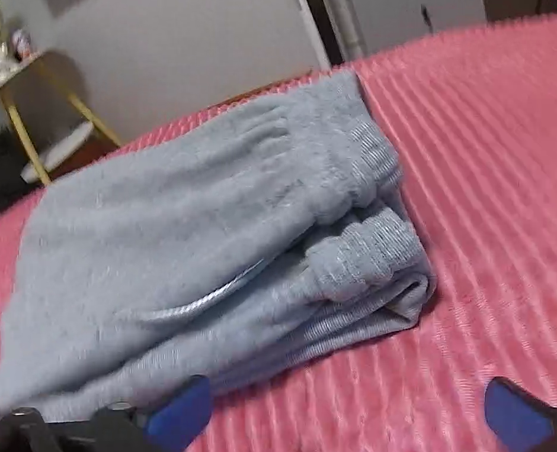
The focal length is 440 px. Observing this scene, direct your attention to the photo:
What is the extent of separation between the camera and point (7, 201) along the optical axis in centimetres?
172.4

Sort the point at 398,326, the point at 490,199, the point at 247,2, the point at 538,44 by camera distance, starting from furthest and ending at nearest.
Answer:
the point at 247,2 → the point at 538,44 → the point at 490,199 → the point at 398,326

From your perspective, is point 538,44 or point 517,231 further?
point 538,44

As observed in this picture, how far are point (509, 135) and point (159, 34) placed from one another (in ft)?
5.62

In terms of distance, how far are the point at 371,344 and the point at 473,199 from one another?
0.12 meters

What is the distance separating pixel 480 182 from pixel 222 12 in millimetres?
1651

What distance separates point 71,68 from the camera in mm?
1750

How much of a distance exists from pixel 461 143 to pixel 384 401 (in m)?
0.21

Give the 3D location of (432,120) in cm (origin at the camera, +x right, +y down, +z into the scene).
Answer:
(12.5, -9.0, 34.9)

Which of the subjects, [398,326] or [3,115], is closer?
[398,326]

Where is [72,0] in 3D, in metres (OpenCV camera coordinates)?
(-0.899, -0.963, 1.558)

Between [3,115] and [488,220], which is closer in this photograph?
[488,220]

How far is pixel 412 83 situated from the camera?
1.379ft

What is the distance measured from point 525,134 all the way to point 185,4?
1.66 m

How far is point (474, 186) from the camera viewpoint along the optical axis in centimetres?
26.9

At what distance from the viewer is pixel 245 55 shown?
5.798 feet

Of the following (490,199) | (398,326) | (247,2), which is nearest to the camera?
(398,326)

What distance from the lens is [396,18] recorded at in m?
1.23

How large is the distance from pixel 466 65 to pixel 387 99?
3.98 inches

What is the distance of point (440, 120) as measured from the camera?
0.35m

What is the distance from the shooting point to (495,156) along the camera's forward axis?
0.29 m

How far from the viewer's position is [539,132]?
0.29 meters

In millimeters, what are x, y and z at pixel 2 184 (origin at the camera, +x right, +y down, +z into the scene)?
(-1218, -216, 1675)
